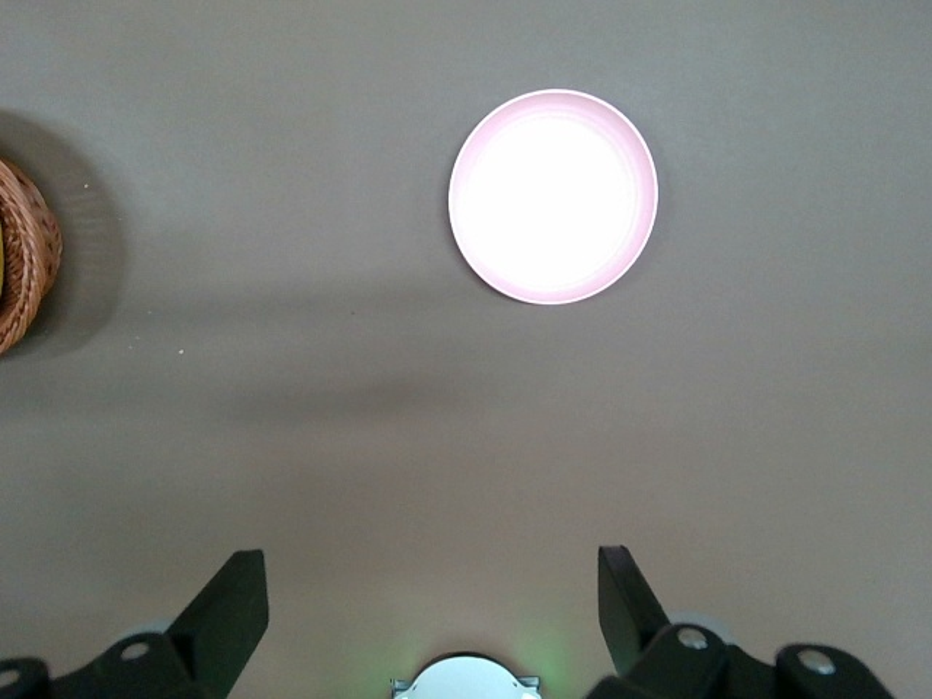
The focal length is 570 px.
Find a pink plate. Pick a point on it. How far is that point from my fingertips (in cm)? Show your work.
Where the fingertips would meet: pixel (432, 557), depth ≈ 16.4 cm
Pink plate: pixel (555, 175), depth ≈ 53.5 cm
Ahead = object depth - fingertip depth = 53.5 - 16.4 = 37.1 cm
Right of the fingertips ≈ 9.2 cm
Down from the fingertips ≈ -22.8 cm
Straight-line distance = √(ahead² + right² + down²) = √(37.1² + 9.2² + (-22.8)²) = 44.5 cm
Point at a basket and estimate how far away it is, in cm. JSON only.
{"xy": [31, 233], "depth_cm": 49.8}
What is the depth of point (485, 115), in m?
0.530
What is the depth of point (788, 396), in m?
0.595
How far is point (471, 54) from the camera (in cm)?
51.7
